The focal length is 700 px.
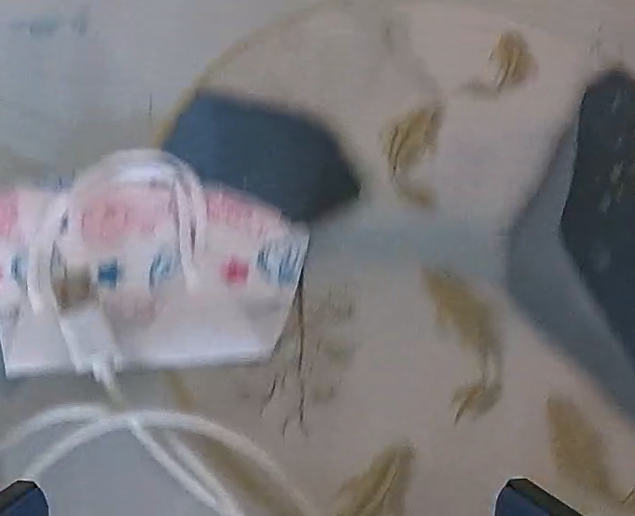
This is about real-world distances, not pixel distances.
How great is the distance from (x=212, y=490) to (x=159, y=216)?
0.298 feet

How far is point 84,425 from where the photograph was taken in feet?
0.626

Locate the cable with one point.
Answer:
(186,445)

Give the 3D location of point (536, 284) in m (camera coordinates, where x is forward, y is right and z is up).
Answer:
(0.234, 0.076, -0.008)

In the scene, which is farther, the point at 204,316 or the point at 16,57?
the point at 16,57

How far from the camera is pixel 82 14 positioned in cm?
27.6

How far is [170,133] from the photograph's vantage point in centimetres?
24.7

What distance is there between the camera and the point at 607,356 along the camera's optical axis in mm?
224

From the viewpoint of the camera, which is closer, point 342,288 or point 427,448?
point 427,448

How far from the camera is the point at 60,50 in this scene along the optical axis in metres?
0.264

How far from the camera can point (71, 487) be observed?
0.594ft

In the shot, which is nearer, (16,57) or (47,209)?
(47,209)

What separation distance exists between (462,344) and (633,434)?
6.7cm

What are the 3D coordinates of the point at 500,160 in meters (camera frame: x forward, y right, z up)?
(0.261, 0.070, 0.038)

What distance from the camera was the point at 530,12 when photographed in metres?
0.312

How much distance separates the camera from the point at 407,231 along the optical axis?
238mm

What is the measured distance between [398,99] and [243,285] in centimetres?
10.4

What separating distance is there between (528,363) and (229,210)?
11.0cm
